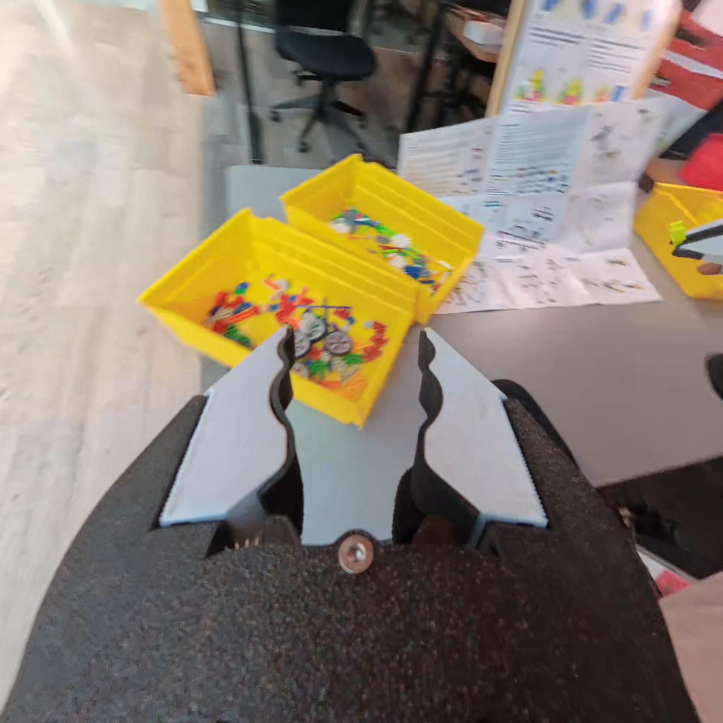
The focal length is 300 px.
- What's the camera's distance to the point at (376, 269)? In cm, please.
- 43.7 cm from the camera.
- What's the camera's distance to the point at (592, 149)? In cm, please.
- 61.8 cm from the camera.
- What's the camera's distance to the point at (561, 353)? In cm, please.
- 55.8 cm from the camera.
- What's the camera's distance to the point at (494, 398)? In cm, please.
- 9.3 cm from the camera.
